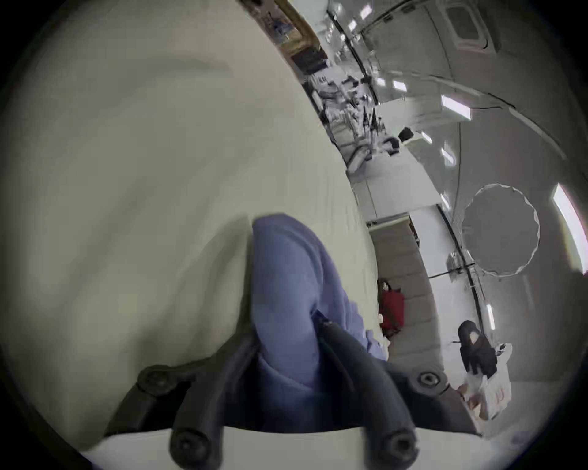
the point at <394, 290> camera distance: 34.9 inches
camera range to the point at <341, 224>: 18.3 inches
est. distance the point at <367, 178> to the point at <228, 134>: 140.9 inches
the point at <367, 178> depth (from camera): 125.6 inches
larger camera distance the point at <386, 295> or the point at <235, 178>: the point at <386, 295>
